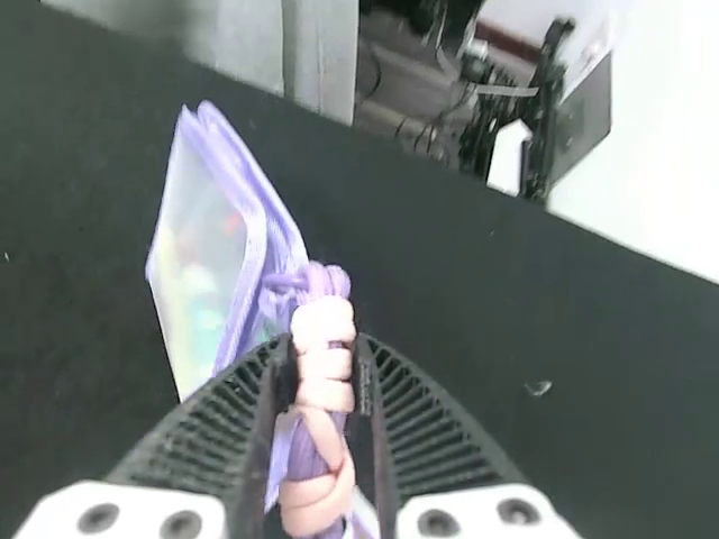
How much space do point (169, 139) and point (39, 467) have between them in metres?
0.25

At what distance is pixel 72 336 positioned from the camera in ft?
1.11

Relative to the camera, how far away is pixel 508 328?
41.1cm

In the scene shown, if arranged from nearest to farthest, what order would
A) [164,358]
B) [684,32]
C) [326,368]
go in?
[326,368] < [164,358] < [684,32]

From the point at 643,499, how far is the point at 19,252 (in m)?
0.48

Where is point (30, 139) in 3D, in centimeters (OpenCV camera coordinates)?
(-24.6, -9.6, 39.1)

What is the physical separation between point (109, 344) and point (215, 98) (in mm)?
229

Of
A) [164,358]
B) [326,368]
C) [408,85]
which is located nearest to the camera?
[326,368]

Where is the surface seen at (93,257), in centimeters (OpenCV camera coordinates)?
(-18.4, -0.5, 36.3)

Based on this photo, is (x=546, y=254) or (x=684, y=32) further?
(x=684, y=32)

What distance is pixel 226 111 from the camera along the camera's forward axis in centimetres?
44.4

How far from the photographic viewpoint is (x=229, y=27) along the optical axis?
519 mm

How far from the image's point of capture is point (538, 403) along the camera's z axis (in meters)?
0.39

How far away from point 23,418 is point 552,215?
0.44 meters

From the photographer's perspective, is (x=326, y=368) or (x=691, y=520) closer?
(x=326, y=368)

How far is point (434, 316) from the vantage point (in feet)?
1.32

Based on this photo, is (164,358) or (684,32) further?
(684,32)

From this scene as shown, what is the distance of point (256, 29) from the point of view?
52.8 centimetres

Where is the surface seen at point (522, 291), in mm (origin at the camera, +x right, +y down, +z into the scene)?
(144, 23, 430)

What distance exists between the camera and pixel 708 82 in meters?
0.79

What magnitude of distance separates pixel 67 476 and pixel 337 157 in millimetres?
307

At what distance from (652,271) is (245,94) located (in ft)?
1.32

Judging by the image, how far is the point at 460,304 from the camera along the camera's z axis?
41.1cm
